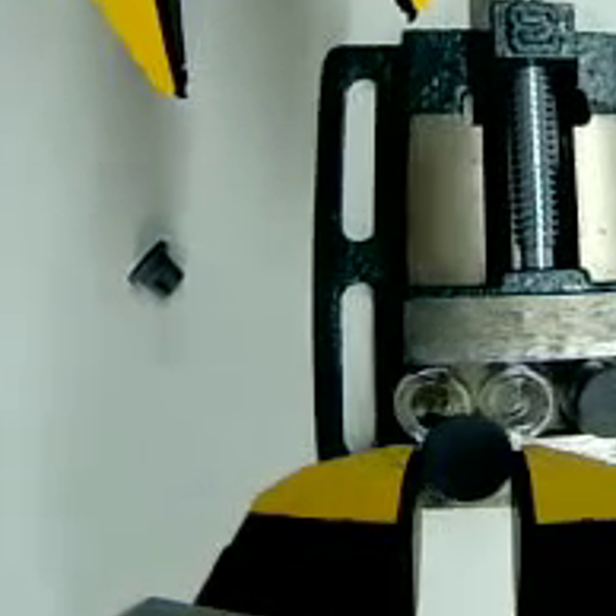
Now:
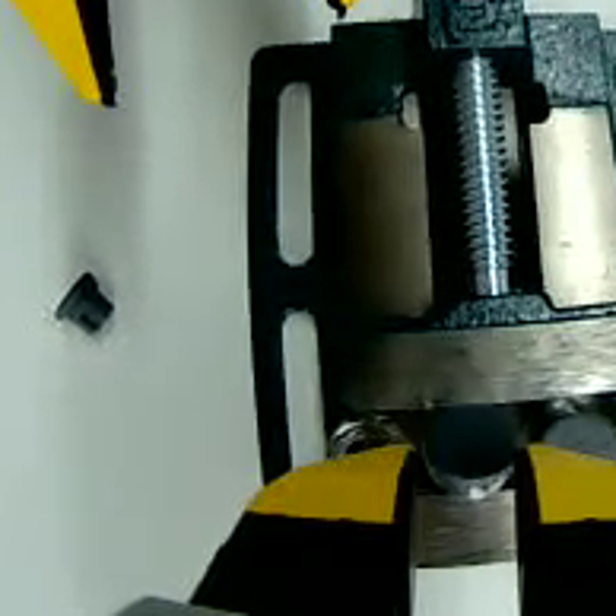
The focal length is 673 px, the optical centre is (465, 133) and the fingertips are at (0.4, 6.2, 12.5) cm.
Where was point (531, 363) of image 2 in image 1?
[573, 327]
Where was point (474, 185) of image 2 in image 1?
[527, 175]
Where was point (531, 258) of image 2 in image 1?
[573, 239]
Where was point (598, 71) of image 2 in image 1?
out of view
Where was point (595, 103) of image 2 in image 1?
out of view
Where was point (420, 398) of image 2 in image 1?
[476, 353]
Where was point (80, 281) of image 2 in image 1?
[155, 248]
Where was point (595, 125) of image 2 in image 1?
out of view
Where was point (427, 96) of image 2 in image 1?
[482, 98]
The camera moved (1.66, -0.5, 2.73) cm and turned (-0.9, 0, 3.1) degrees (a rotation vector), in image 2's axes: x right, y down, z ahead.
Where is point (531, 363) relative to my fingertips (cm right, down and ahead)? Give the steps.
In image 1: (573, 327)
Lens distortion: small
Corrected for the turn = (573, 327) rotated by (0.9, 0, -3.1) degrees = (583, 310)
Shift in y = 310 - 363 = -53 px
Pixels from centre = 310 - 133 = 177 px
Depth = (focal length × move down - pixels from centre × move ahead) / shift = (673 × (-0.5) - 177 × 2.73) / (-53) = (-336.5 - 483.21) / (-53) = -819.71 / (-53) = 15.5 cm
Right of the camera ≈ 1.6 cm
Down from the camera ≈ 5.5 cm
From the fingertips = (right, down, depth) - fingertips = (1.6, 5.5, 15.5) - (0.4, 6.2, 12.5) = (1.2, -0.7, 3.0) cm
If I closed now, would that point be between the fingertips? no
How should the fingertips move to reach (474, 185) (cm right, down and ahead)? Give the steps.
In image 1: (527, 175)
Lens distortion: small
Corrected for the turn = (527, 175) rotated by (0.9, 0, -3.1) degrees = (529, 161)
Shift in x = 529 - 474 = 55 px
Pixels from centre = 529 - 465 = 64 px
Depth = (focal length × move right - pixels from centre × move ahead) / shift = (673 × 1.66 - 64 × 2.73) / 55 = (1117.18 - 174.72) / 55 = 942.46 / 55 = 17.1 cm
Right of the camera = (x - centre x) × depth / focal length = (474 - 465) × 17.1 / 673 = 0.2 cm
Down from the camera = (y - centre y) × depth / focal length = (185 - 133) × 17.1 / 673 = 1.3 cm
From the fingertips = (right, down, depth) - fingertips = (0.2, 1.3, 17.1) - (0.4, 6.2, 12.5) = (-0.2, -4.9, 4.6) cm
If I closed now, would that point be between the fingertips? no
